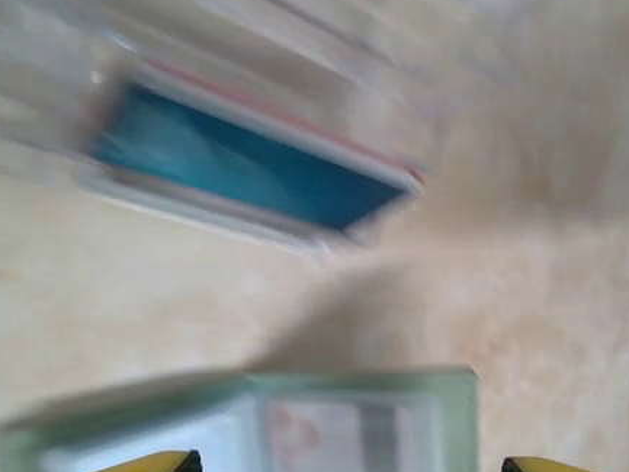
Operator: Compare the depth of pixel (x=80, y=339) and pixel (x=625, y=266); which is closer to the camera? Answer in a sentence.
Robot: The nearer one is pixel (x=80, y=339).
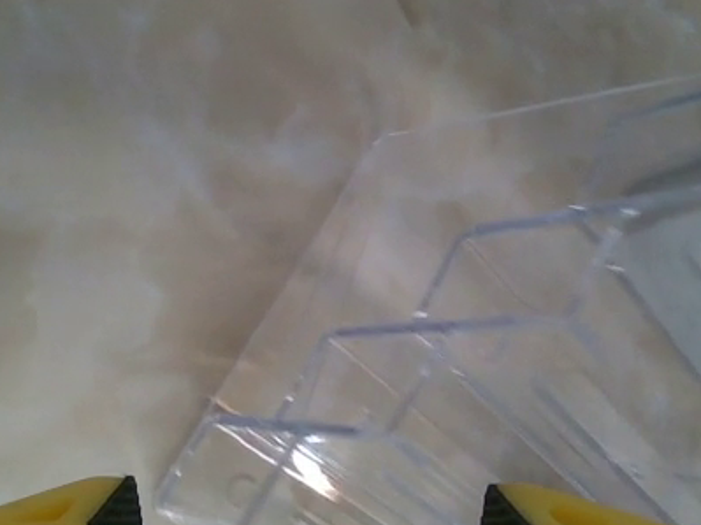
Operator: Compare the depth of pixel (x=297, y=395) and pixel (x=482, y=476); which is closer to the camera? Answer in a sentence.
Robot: The nearer one is pixel (x=297, y=395).
